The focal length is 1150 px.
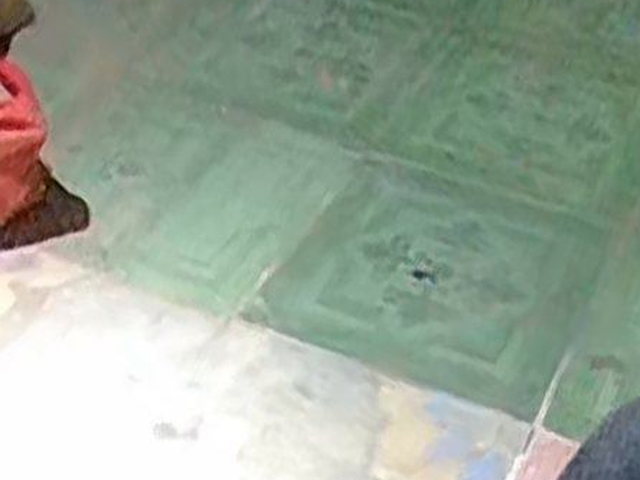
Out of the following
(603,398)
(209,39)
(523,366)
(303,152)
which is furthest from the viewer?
(209,39)

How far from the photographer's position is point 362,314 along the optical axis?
1456 mm

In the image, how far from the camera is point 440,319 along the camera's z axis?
147.3cm

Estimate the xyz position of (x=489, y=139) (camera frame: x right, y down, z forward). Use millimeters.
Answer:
(259, -154, 1746)

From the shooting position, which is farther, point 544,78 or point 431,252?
point 544,78

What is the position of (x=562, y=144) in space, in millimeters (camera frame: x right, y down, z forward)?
(379, -149, 1778)

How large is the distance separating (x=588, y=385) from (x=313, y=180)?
0.47 meters

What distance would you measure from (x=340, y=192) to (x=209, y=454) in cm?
41.8

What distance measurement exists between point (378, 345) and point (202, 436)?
0.29 metres

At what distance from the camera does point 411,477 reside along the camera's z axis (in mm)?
1209

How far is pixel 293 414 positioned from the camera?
50.56 inches

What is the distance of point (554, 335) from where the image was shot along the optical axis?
144.8cm

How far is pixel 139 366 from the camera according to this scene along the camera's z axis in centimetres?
137.3

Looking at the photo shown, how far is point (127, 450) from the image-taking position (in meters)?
1.26

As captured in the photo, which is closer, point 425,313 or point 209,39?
point 425,313

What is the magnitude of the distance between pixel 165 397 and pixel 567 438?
1.505 ft

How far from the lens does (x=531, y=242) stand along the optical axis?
1.50 m

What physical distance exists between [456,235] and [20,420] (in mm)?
584

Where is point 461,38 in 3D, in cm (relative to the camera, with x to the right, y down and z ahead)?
(22.2, -31.5, 179.4)

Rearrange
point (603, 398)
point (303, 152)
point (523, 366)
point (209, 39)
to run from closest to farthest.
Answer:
point (603, 398), point (523, 366), point (303, 152), point (209, 39)

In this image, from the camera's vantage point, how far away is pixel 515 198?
160.2 centimetres

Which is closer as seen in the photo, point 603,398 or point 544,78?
point 603,398

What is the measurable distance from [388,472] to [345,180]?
458mm
